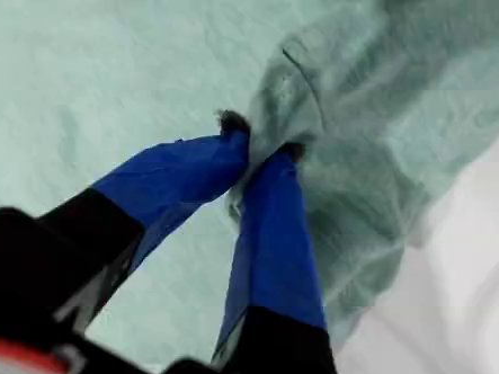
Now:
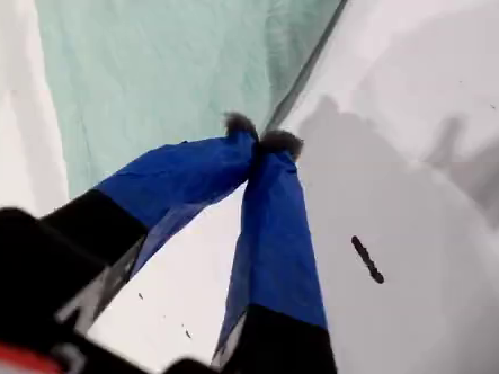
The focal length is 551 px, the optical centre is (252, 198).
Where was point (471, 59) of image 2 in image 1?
[422, 310]
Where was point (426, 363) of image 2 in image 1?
out of view
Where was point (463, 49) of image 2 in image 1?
[416, 301]
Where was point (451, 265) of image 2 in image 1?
out of view
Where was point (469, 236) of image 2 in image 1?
out of view
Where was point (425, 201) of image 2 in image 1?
out of view
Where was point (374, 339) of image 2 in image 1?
out of view
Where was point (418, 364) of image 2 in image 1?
out of view
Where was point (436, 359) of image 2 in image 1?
out of view
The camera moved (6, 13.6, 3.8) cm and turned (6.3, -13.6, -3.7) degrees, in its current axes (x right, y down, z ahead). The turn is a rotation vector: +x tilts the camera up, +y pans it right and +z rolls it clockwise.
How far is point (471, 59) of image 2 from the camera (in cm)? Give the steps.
Same point in image 1: (422, 310)
Lens distortion: small
Corrected for the turn = (422, 310) rotated by (-6.3, 13.6, 3.7) degrees = (577, 409)
Disparity in y = 409 - 59 = 350 px
Pixels from centre = 409 - 198 = 211 px
Depth = (focal length * move down - pixels from centre * move ahead) / disparity = (551 * 13.6 - 211 * 3.8) / 350 = (7493.6 - 801.8) / 350 = 6691.8 / 350 = 19.1 cm
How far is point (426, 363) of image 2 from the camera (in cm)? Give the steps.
Same point in image 1: out of view, so can't triangulate
Depth ≈ 20.6 cm
